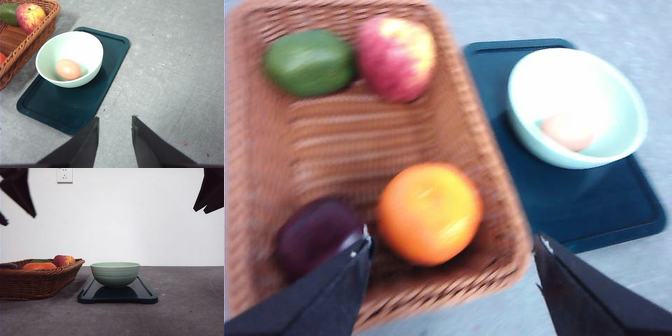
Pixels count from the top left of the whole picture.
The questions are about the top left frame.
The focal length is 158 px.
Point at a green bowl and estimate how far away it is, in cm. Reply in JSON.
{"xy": [71, 52], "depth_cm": 36.4}
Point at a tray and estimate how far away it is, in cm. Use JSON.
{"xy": [88, 101], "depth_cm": 32.5}
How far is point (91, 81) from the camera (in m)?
0.352
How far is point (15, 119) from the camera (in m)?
0.319
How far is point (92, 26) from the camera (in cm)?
45.1
